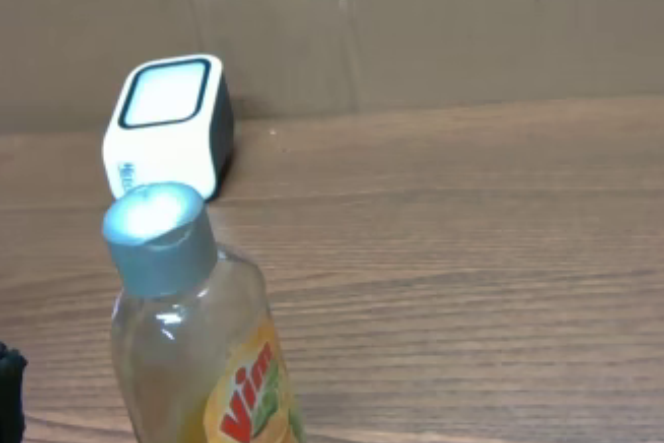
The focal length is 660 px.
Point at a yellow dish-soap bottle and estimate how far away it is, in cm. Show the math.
Position in the image: (193, 334)
Endpoints: (117, 379), (275, 333)
Span in the image = √((275 - 117)² + (379 - 333)²) = 165 px
Real span ≈ 5.4 cm
Distance = focal length × real span / span in the image = 660 × 5.4 / 165 = 21.6 cm
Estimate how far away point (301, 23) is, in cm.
63.2
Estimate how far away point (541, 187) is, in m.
0.481
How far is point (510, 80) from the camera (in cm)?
61.7
